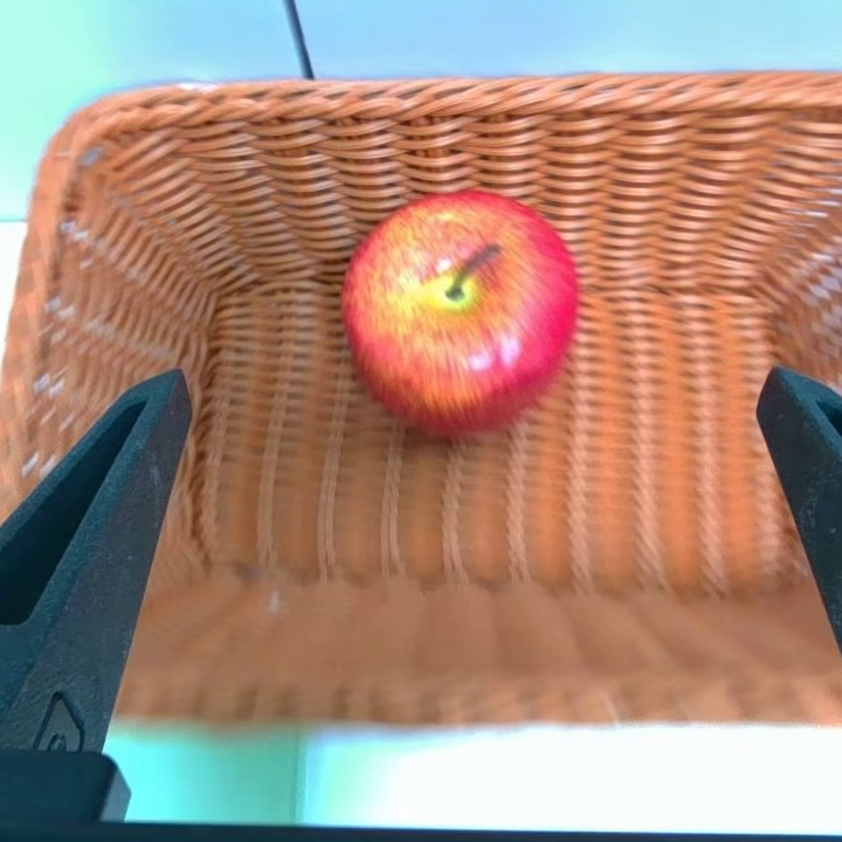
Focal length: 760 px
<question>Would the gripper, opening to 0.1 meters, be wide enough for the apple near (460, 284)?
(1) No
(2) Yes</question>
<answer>2</answer>
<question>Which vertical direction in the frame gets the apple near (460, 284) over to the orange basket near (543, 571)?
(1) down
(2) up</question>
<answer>1</answer>
